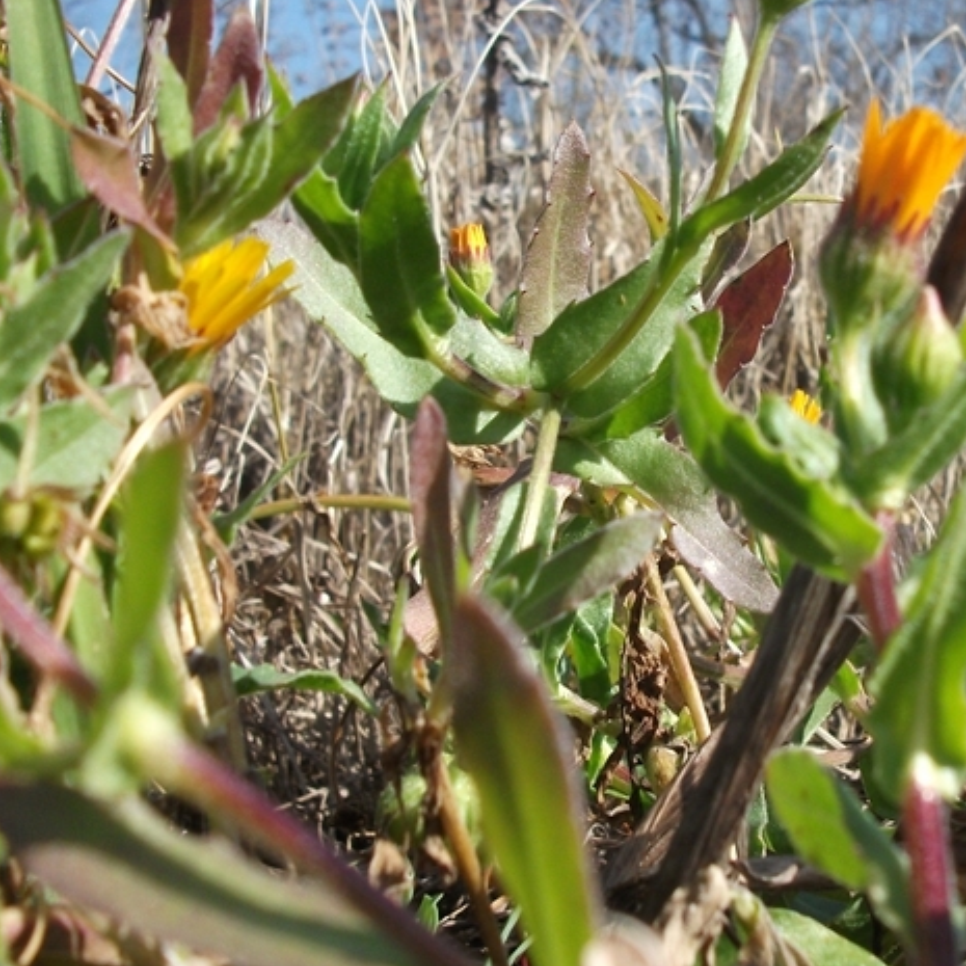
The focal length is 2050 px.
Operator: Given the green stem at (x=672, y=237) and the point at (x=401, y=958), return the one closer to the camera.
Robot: the point at (x=401, y=958)
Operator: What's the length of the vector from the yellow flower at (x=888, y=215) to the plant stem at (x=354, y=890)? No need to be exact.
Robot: 8 centimetres
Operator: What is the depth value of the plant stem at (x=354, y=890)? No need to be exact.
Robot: 15 centimetres
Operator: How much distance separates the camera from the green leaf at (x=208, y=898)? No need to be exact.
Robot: 15 centimetres
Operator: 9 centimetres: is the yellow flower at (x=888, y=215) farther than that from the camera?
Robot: yes
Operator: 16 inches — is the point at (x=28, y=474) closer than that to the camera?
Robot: yes
